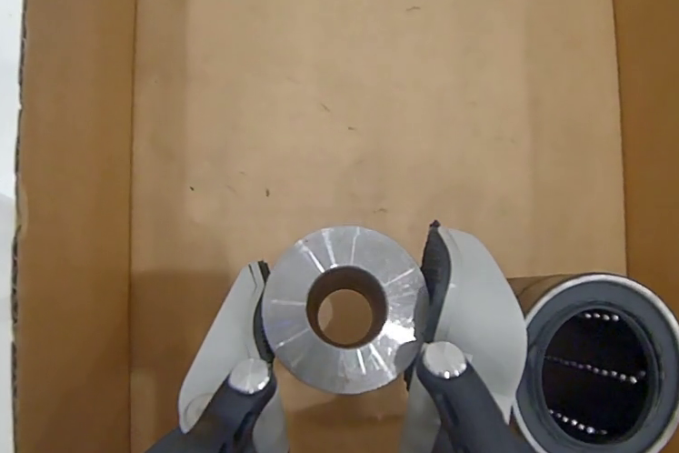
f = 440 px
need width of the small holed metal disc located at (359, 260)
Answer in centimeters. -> 3.7 cm wide.
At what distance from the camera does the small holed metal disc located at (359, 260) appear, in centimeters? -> Around 10.8 cm.
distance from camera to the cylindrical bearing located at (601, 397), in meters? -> The cylindrical bearing located at (601, 397) sits about 0.116 m away.
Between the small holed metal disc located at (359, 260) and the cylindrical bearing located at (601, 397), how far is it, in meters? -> Somewhere around 0.076 m.
